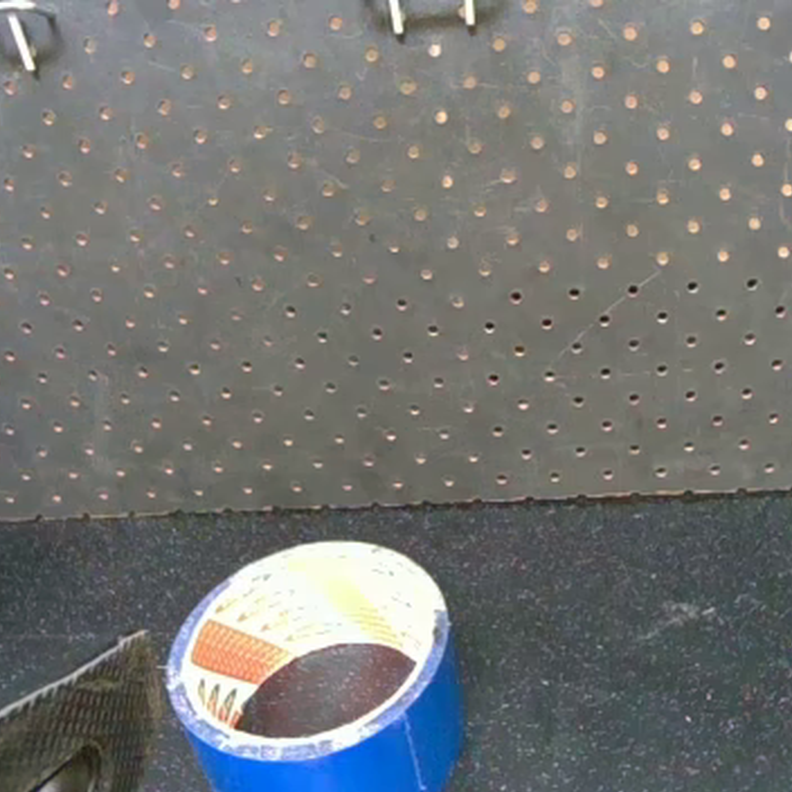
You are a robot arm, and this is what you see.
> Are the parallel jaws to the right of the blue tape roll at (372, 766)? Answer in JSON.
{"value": true}
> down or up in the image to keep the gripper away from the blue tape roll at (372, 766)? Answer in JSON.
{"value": "up"}
